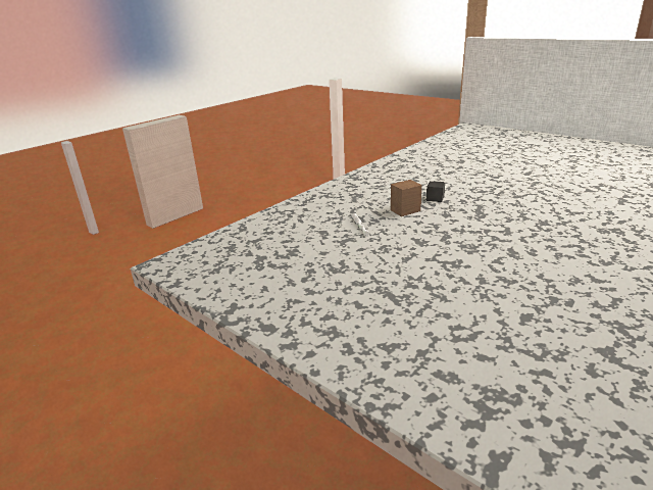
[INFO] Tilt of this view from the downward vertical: 62 deg
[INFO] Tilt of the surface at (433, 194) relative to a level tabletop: 90 deg
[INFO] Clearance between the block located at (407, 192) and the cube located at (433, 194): 32 millimeters
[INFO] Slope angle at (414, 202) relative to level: 90 deg
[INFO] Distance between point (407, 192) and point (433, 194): 72 millimeters
